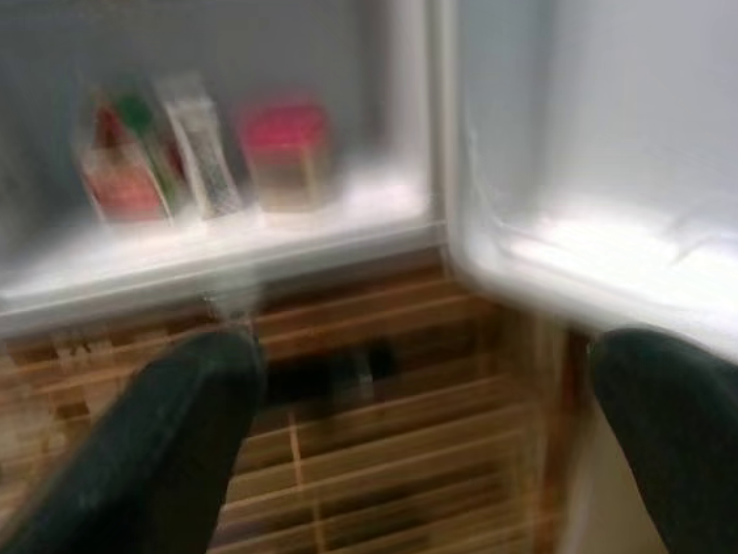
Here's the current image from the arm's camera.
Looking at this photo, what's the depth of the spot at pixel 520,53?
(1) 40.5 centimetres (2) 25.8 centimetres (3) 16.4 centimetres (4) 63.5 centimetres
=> 2
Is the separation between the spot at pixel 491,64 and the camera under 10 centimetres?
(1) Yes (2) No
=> 2
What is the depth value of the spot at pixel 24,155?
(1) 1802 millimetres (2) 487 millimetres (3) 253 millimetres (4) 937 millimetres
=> 2
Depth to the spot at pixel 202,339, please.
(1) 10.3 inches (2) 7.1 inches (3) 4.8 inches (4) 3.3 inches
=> 4
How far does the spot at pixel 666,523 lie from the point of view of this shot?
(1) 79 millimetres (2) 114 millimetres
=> 1
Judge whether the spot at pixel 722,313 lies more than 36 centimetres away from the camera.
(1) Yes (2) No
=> 2
